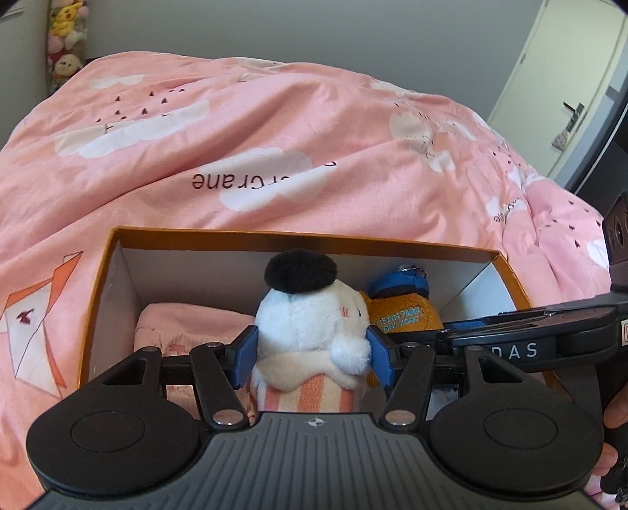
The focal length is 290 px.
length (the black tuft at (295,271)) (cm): 3.4
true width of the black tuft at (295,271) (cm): 2.1
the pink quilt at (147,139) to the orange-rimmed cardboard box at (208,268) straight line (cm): 22.2
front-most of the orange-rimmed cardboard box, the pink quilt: orange-rimmed cardboard box
